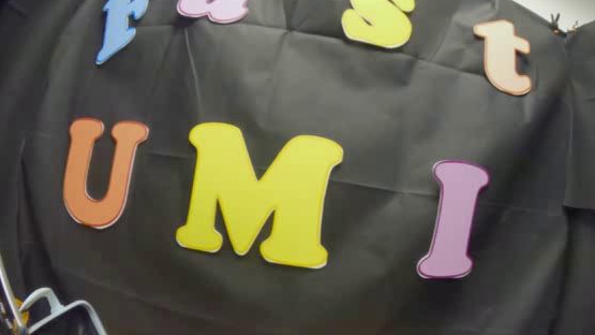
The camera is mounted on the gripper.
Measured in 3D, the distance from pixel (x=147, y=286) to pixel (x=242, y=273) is 24.7cm.
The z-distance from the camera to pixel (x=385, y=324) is 72.5cm.
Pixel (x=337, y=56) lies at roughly 84.6cm from the camera.
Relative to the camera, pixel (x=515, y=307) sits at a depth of 76.5cm.
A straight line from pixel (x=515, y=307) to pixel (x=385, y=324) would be 40.2cm long.
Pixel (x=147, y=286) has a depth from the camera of 74.6cm.
